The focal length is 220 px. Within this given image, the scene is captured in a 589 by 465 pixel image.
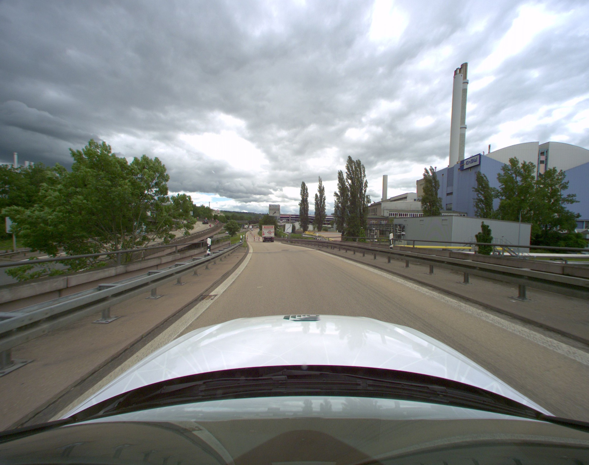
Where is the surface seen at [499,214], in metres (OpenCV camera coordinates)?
(55.55, -4.43, 60.96)

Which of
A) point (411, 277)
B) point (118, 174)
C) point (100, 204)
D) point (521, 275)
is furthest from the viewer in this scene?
point (118, 174)

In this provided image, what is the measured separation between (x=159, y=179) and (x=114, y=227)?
327 centimetres

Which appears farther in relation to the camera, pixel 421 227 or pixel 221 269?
pixel 421 227

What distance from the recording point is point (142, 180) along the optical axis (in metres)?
10.9

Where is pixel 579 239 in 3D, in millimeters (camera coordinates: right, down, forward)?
(73106, 2218, 57380)

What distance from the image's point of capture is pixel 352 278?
6.99m

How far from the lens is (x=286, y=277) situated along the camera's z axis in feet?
24.7

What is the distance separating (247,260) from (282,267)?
144 inches

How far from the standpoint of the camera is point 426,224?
58.9 meters

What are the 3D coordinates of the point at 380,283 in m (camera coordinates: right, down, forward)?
(2.28, 1.44, 6.16)

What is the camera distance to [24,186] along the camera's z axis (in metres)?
56.6

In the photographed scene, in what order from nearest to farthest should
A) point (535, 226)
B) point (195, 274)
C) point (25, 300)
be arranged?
1. point (25, 300)
2. point (195, 274)
3. point (535, 226)

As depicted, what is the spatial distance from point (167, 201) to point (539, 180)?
79403 millimetres

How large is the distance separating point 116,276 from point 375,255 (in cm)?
1006

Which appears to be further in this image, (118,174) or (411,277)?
(118,174)

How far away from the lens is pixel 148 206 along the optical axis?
13.5m

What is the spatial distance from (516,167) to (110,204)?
8381 cm

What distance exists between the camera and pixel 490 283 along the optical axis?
5622 millimetres

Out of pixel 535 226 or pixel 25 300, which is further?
pixel 535 226

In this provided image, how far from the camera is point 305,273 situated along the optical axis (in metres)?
8.03

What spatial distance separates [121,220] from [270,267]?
28.5 feet

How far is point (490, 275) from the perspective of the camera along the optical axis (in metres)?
4.72
